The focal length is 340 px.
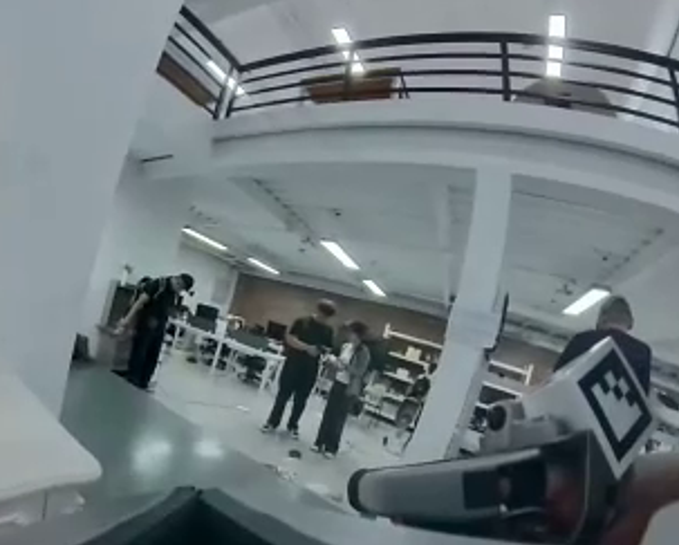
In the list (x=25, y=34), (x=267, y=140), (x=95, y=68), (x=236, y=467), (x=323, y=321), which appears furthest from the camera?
(x=323, y=321)

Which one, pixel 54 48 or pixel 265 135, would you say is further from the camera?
pixel 265 135

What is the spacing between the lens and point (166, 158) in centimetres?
346.1

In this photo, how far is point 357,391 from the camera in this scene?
3897 millimetres

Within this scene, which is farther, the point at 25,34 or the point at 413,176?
the point at 413,176

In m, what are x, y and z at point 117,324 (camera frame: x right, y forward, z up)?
(-2.574, 3.369, -0.564)

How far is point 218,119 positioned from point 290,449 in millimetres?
3444

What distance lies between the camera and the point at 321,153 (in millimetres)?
2685

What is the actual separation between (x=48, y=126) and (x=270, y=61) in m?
3.324

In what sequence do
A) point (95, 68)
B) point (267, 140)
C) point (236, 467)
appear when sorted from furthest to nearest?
point (267, 140), point (236, 467), point (95, 68)

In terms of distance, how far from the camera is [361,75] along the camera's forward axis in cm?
299.2

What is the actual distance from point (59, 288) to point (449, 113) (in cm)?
247.3

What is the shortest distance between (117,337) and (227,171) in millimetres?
2319

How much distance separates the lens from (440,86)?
2791mm

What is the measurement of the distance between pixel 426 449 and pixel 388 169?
1913mm

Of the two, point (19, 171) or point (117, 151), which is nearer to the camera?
point (19, 171)

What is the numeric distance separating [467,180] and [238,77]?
8.237 ft

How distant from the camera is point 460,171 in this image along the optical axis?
2.397 metres

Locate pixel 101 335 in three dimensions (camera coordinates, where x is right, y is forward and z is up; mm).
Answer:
(-2763, 3274, -698)

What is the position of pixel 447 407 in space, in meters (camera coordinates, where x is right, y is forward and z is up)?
(0.672, 2.018, -0.760)

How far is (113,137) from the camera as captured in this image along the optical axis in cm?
74.9

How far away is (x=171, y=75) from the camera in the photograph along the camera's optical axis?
2.644 metres

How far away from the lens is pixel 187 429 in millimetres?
2449
